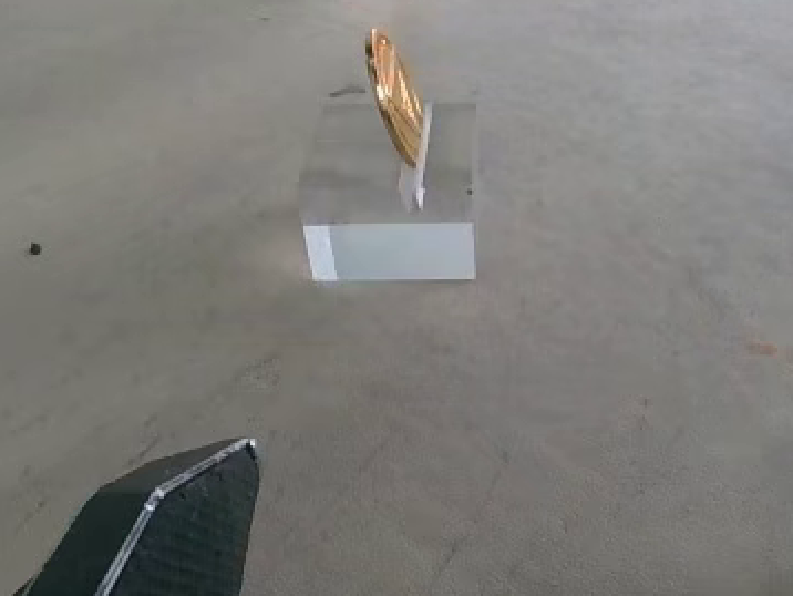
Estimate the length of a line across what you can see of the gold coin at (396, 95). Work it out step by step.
Physical size ~ 2.3 cm
Edge pixels: (374, 29), (417, 157)
Apparent size = sqrt((417 - 374)**2 + (157 - 29)**2) = 135 px
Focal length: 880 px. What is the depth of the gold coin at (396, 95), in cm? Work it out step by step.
Depth = focal length * physical size / apparent size = 880 * 2.3 / 135 = 15.0 cm
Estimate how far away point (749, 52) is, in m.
0.226
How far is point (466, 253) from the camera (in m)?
0.158
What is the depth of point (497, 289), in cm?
16.0
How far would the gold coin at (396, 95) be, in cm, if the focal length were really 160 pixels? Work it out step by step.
Depth = focal length * physical size / apparent size = 160 * 2.3 / 135 = 2.7 cm
